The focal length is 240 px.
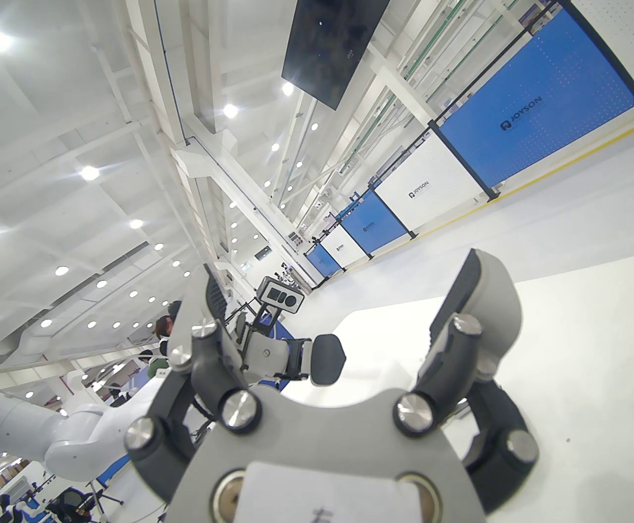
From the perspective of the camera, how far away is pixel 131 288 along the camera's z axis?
17.430 feet

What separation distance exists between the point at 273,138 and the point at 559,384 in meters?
5.468

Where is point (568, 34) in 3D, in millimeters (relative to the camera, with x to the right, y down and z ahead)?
(1959, -1733, 1663)

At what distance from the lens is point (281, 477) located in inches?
1.79

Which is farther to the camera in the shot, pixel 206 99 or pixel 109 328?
pixel 109 328

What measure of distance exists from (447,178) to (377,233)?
1.534 meters

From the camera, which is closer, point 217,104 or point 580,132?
point 580,132

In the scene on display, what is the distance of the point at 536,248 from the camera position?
1560mm

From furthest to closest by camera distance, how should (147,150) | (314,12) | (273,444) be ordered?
(147,150), (314,12), (273,444)

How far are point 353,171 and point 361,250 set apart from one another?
186.9cm

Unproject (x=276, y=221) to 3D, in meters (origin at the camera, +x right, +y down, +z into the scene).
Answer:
(-0.862, -0.534, 4.421)

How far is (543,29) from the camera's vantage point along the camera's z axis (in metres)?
1.762

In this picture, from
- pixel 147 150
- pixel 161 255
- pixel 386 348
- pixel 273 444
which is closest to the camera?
pixel 273 444

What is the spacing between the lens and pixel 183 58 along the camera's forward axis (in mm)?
2813

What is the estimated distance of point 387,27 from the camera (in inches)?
142.42

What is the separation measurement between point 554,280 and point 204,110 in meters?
4.512

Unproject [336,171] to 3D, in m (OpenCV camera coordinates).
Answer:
(0.308, -1.855, 5.604)

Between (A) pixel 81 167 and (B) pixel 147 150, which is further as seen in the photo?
(B) pixel 147 150

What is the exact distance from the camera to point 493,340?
0.075 metres

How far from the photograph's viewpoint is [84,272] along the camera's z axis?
13.337ft

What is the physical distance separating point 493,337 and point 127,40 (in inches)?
149.46

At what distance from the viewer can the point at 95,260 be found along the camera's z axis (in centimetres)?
408.2
